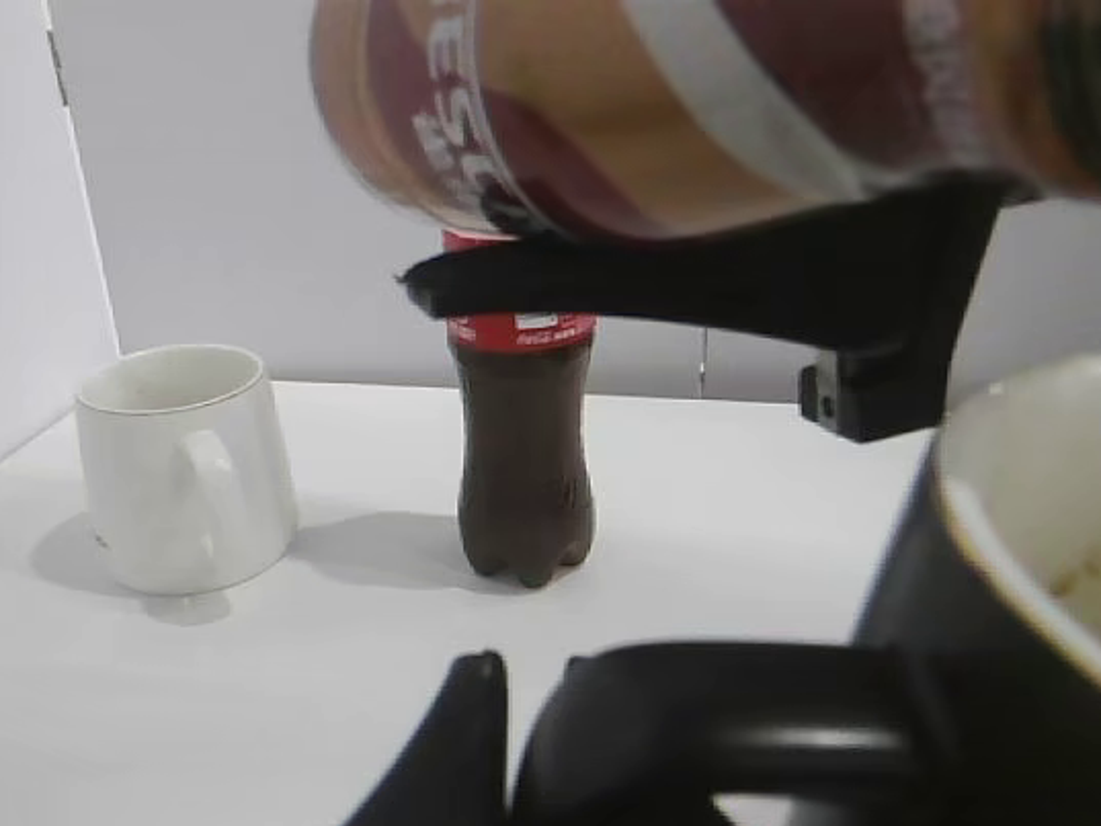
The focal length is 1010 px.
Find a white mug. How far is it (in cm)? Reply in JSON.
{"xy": [183, 445], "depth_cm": 41.5}
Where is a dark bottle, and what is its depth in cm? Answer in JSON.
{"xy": [523, 501], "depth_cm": 42.7}
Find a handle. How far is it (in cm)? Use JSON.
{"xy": [646, 728], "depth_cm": 7.4}
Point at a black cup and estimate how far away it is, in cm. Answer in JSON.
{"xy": [966, 757], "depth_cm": 7.4}
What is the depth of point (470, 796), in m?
0.085
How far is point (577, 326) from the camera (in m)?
0.401
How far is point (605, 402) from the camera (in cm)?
62.2
